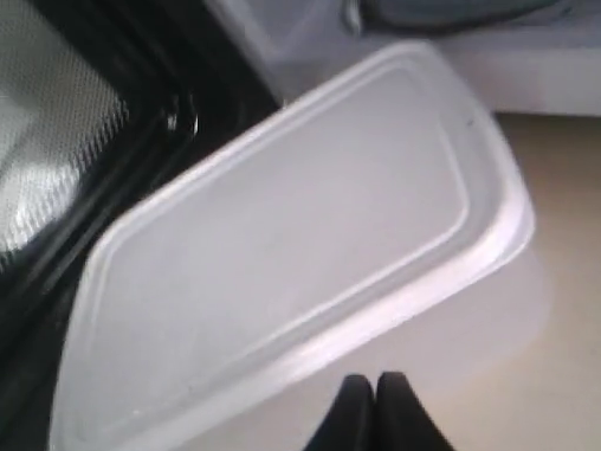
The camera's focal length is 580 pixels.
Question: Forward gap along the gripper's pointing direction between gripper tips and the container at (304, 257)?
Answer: It's 84 millimetres.

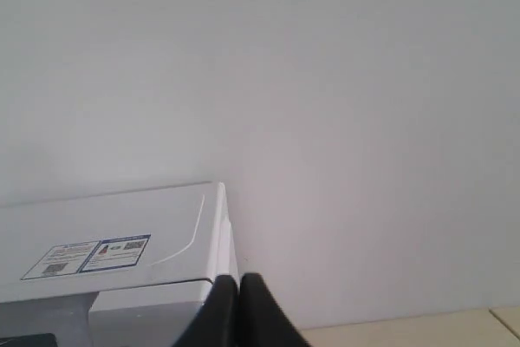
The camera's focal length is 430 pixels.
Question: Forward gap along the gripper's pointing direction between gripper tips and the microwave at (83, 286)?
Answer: It's 165 millimetres.

